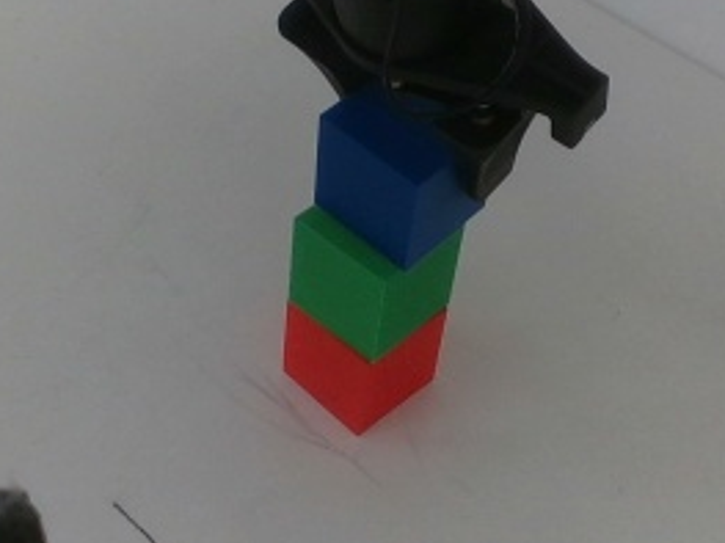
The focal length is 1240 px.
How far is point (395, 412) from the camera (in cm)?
57.0
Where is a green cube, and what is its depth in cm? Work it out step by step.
Location: (370, 299)
Edges: (293, 276), (449, 300)
Apparent size = sqrt((449 - 293)**2 + (300 - 276)**2) = 158 px
Physical size ~ 6.6 cm
Depth = focal length * physical size / apparent size = 1240 * 6.6 / 158 = 51.8 cm
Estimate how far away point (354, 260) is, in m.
0.488
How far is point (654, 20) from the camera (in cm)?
79.0
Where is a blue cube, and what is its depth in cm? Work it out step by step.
Location: (395, 197)
Edges: (323, 115), (446, 237)
Apparent size = sqrt((446 - 323)**2 + (237 - 115)**2) = 173 px
Physical size ~ 6.8 cm
Depth = focal length * physical size / apparent size = 1240 * 6.8 / 173 = 48.7 cm
